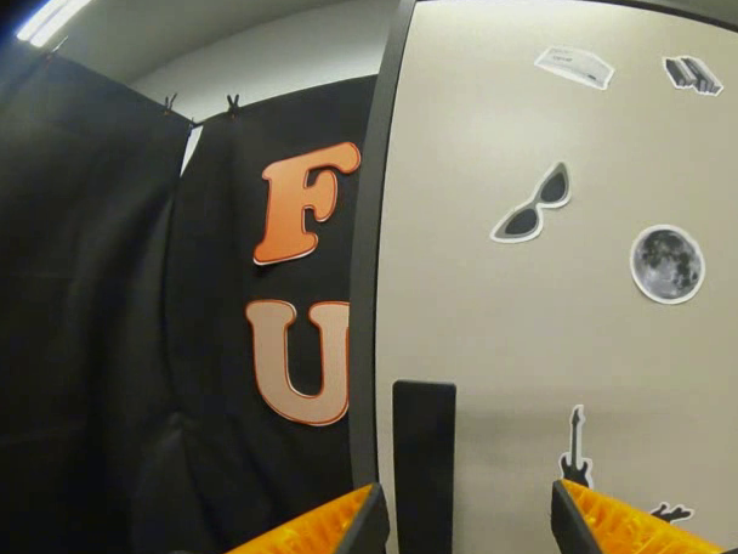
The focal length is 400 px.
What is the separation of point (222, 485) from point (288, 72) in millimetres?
1261

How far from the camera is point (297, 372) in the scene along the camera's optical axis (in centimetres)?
79.2

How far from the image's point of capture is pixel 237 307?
0.873 m

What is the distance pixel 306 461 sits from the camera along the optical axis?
0.761 meters

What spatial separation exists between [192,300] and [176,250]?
0.168 metres

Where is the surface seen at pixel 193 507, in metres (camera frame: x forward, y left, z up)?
(0.783, 0.498, -0.625)

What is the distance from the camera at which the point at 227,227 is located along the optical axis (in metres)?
0.922

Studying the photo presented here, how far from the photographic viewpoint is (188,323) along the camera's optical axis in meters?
0.911

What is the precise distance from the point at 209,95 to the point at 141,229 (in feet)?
1.830

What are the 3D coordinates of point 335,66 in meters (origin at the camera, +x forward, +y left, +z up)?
(0.957, 0.132, 0.663)

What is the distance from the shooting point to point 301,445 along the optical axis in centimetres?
77.0

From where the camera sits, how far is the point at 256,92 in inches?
40.63

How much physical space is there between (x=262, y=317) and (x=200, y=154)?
59.1 cm

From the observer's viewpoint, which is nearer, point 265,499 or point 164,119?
point 265,499

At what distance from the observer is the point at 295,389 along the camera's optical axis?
0.791 m

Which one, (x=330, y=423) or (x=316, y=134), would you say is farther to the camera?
(x=316, y=134)

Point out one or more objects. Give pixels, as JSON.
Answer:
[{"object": "round moon", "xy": [666, 264]}, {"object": "shoe cabinet door", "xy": [626, 356]}, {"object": "small guitar", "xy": [573, 461]}]
